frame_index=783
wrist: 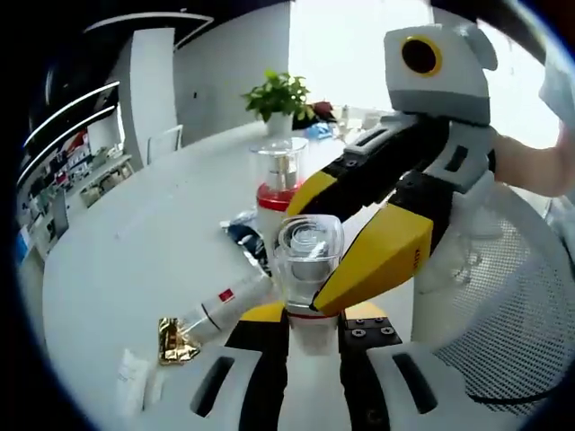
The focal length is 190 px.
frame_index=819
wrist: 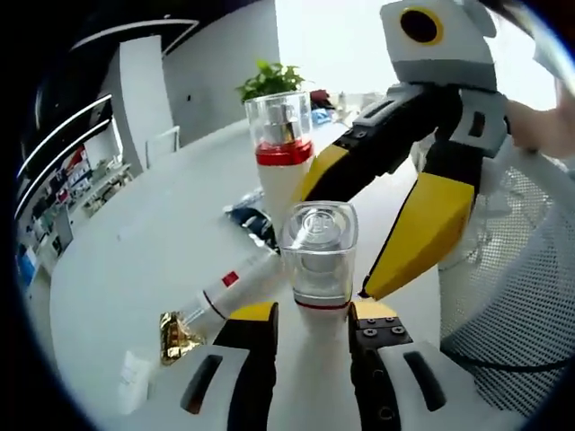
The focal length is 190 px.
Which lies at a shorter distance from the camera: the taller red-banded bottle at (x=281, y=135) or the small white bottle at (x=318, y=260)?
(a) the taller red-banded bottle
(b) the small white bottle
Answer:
(b)
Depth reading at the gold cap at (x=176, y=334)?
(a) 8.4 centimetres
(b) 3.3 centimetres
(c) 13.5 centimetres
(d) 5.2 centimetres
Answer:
(c)
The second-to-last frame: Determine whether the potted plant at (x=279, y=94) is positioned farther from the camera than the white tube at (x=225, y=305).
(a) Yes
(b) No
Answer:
(a)
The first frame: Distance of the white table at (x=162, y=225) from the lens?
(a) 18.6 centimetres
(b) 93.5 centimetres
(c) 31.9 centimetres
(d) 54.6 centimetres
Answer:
(c)
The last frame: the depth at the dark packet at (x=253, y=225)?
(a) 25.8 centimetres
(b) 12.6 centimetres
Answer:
(a)
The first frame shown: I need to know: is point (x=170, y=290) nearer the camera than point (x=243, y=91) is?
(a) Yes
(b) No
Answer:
(a)
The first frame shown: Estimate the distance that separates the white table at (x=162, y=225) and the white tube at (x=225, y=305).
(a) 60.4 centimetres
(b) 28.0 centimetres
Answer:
(b)
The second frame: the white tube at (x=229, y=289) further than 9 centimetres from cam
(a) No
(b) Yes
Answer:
(b)
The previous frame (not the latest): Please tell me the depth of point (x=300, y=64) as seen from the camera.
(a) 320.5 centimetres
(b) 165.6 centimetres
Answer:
(b)
